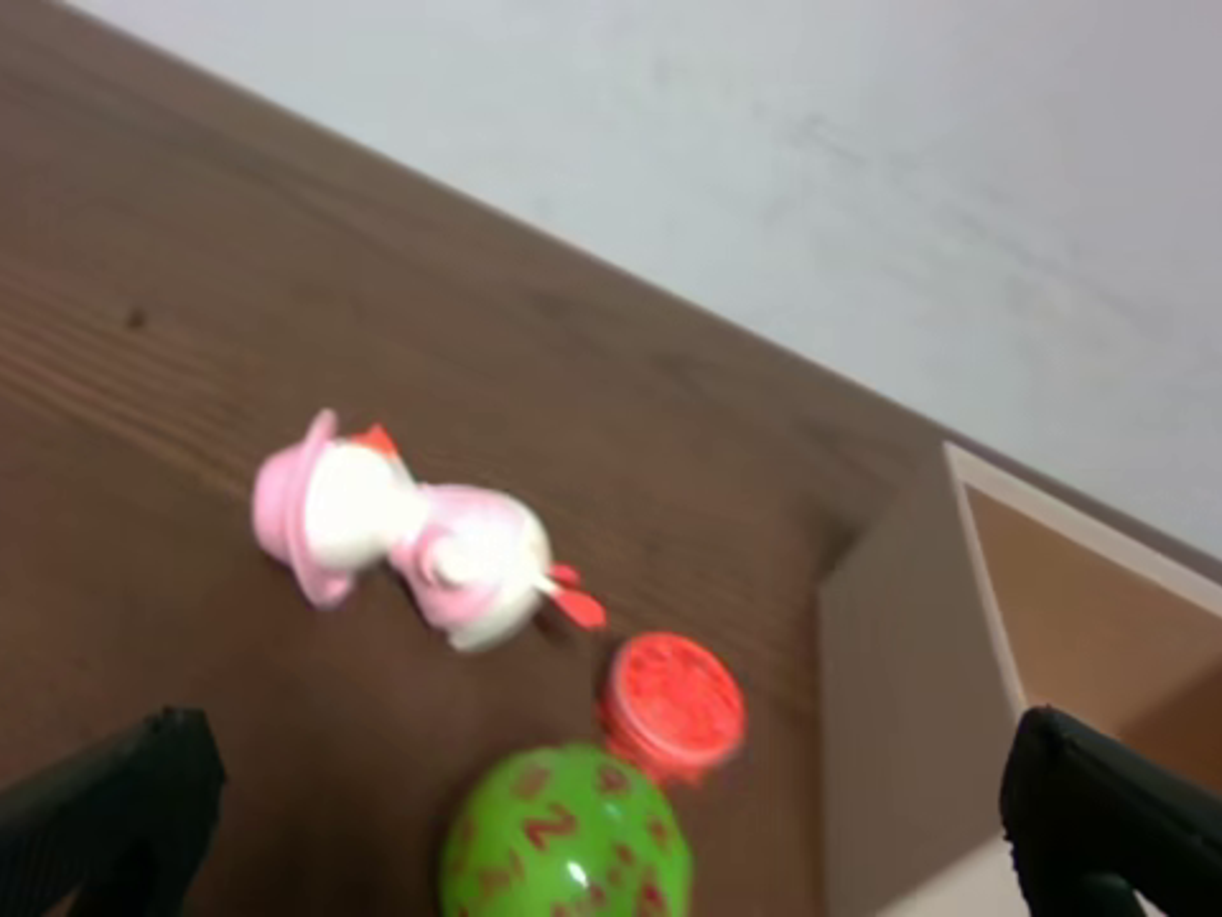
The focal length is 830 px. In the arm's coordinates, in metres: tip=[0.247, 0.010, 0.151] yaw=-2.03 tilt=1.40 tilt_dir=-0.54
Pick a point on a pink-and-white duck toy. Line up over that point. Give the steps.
Pink-and-white duck toy: at (344, 513)
Spot straight below the gripper: below the picture
Offset right in the picture ≈ -0.036 m
Offset up in the picture ≈ 0.153 m
Picture right, in the arm's axes = (cos(yaw), sin(yaw)) = (cos(-2.03), sin(-2.03)) = (-0.443, -0.896)
Picture up, in the arm's axes = (-sin(yaw), cos(yaw)) = (0.896, -0.443)
Move = offset right × picture right + offset up × picture up = -0.036 × (-0.443, -0.896) + 0.153 × (0.896, -0.443) = (0.153, -0.036) m
Goal = tip + move = (0.247, 0.010) + (0.153, -0.036) = (0.400, -0.026) m
Distance to move = √(0.153² + (-0.036)²) = 0.157 m
Lined up already (within 0.02 m)? 0.157 ≥ 0.02, so no
